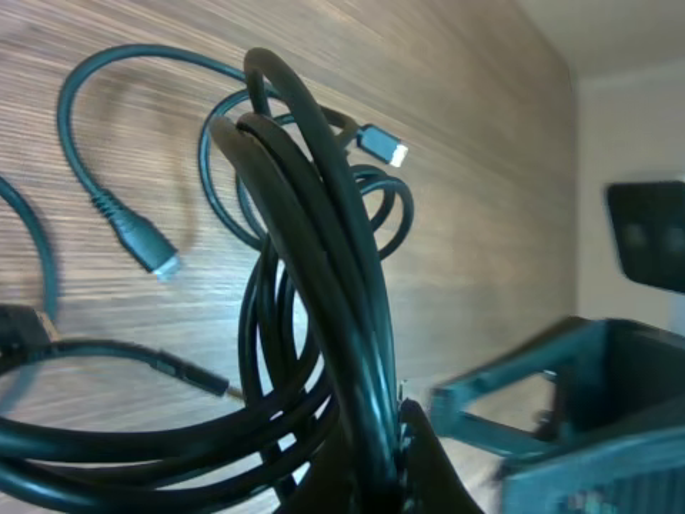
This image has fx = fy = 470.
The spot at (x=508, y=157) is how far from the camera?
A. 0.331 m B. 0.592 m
B. 0.592 m

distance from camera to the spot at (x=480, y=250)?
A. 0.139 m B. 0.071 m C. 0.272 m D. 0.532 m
D. 0.532 m

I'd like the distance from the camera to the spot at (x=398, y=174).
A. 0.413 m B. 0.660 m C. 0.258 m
A. 0.413 m

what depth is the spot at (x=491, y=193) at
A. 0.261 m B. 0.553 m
B. 0.553 m

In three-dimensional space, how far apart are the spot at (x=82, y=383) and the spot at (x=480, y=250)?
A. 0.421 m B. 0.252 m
A. 0.421 m

